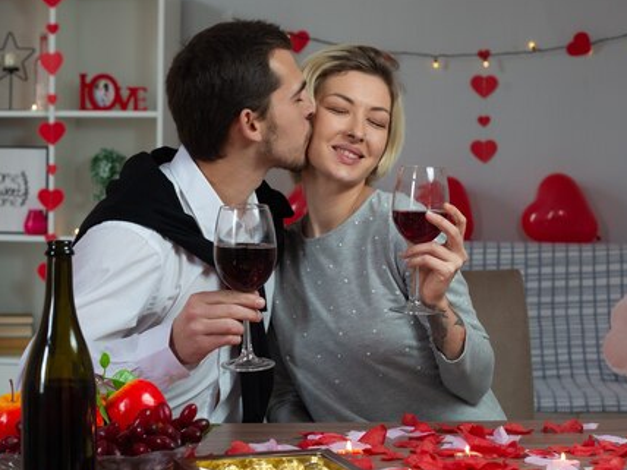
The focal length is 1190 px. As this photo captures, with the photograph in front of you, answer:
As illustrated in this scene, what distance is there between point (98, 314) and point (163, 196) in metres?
0.26

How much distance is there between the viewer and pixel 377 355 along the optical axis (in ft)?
7.52

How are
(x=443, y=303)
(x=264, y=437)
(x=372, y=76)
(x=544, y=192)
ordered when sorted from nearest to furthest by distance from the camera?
(x=264, y=437), (x=443, y=303), (x=372, y=76), (x=544, y=192)

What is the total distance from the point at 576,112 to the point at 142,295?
127 inches

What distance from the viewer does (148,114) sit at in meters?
4.65

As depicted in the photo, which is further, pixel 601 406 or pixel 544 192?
pixel 544 192

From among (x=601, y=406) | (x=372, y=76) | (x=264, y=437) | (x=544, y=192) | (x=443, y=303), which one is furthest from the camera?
(x=544, y=192)

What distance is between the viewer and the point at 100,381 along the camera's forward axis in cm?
157

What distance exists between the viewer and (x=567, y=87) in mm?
4985

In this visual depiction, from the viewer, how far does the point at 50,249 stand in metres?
1.31

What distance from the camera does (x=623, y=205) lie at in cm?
496

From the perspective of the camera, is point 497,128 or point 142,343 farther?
point 497,128

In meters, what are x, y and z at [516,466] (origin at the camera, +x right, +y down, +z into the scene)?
(0.27, 0.31, 1.60)

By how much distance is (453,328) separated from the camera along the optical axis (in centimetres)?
214

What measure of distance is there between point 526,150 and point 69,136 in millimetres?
1903

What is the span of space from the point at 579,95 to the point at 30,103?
2.30 m

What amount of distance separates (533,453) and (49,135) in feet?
11.2

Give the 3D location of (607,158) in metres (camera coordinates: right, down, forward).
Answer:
(1.21, -0.31, 4.99)

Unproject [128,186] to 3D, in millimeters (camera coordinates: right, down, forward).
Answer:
(-349, -91, 2229)

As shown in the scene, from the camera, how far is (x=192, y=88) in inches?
93.6

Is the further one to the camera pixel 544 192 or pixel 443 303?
pixel 544 192

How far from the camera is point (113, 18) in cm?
499

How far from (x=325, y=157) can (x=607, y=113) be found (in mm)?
2872
